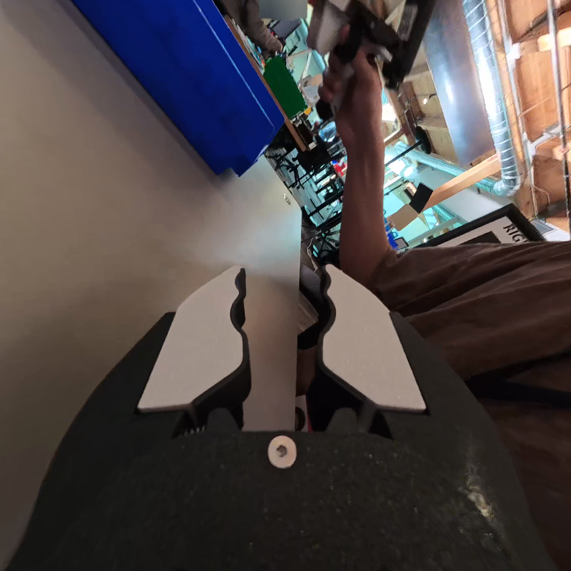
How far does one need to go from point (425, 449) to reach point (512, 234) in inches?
30.31

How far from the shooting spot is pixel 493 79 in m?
2.744

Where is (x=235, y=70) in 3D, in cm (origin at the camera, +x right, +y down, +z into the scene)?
(-5.4, -23.3, 26.0)

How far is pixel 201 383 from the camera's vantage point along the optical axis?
0.218 feet

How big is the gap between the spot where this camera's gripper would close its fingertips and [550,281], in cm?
33.3

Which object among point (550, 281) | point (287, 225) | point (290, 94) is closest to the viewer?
point (550, 281)

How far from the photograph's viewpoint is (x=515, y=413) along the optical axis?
0.788 feet

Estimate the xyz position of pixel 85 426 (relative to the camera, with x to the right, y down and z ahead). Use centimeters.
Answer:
(-4.7, 3.3, 5.7)

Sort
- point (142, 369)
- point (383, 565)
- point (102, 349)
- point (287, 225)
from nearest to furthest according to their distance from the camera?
point (383, 565)
point (142, 369)
point (102, 349)
point (287, 225)

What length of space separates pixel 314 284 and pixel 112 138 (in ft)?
1.137

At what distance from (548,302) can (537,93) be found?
4665 mm

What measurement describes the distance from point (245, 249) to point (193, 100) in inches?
7.27

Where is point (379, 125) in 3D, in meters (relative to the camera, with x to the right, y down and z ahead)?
(0.140, -0.238, 0.358)

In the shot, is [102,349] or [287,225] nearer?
[102,349]

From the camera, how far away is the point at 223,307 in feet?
0.307

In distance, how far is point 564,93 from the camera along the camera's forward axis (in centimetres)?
285.4

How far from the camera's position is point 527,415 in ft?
0.771

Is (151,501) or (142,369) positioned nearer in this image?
(151,501)

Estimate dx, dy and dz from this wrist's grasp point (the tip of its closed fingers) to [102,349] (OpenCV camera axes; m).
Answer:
(-0.096, 0.044, -0.016)

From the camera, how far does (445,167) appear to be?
15.792 feet

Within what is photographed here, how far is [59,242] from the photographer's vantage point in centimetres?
13.4

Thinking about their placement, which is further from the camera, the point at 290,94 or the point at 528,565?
the point at 290,94

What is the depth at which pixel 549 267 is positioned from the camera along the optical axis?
0.298 meters

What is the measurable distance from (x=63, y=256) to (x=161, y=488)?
0.471 feet

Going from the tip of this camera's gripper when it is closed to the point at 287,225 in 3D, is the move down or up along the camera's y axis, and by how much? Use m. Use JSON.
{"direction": "up", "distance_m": 0.118}

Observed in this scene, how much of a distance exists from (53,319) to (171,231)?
0.380 feet

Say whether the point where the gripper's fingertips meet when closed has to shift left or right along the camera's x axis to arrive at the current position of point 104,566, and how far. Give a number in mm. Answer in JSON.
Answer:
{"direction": "left", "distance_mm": 26}
